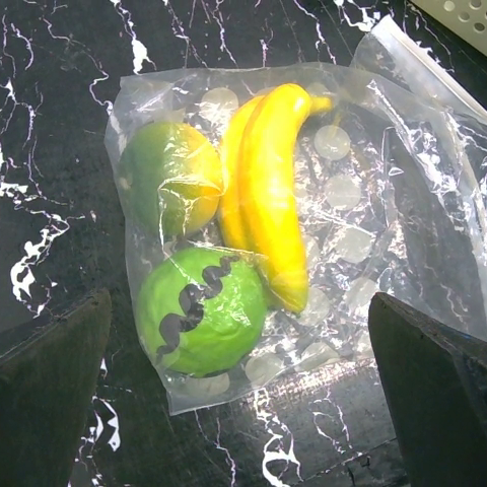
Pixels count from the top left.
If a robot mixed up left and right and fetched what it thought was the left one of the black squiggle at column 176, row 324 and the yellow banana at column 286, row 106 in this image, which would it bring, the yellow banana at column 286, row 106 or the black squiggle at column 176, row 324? the yellow banana
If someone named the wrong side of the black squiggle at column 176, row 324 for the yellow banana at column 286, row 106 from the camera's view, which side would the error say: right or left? left
